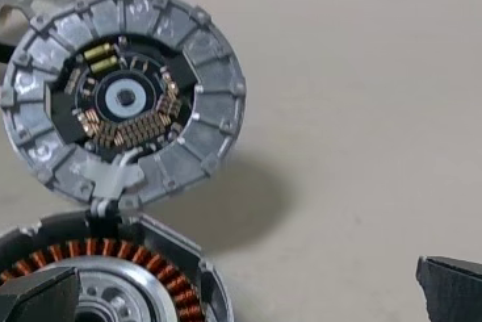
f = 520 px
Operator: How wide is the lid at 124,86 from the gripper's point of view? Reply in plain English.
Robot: Width-wise, the lid at 124,86 comes in at 0.091m.
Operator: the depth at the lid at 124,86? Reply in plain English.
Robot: From the viewpoint of this photo, the lid at 124,86 is 0.198m away.
